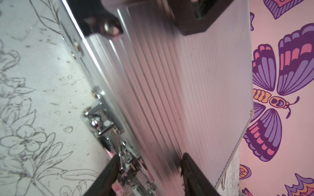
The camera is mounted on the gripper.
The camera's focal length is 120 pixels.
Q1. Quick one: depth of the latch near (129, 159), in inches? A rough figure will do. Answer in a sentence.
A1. Seen from the camera, the latch near (129, 159) lies at a depth of 4 in.

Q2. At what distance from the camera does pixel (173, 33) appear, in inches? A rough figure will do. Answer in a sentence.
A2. Pixel (173, 33) appears at a camera distance of 3 in.

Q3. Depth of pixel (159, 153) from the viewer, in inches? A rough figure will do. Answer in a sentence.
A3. The depth of pixel (159, 153) is 3 in.

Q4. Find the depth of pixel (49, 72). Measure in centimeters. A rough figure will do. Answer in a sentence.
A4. The distance between the lens and pixel (49, 72) is 9 cm.

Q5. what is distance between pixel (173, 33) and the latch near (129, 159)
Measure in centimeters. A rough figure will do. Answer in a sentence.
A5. The actual distance between pixel (173, 33) and the latch near (129, 159) is close to 9 cm.

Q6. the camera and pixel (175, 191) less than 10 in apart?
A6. yep

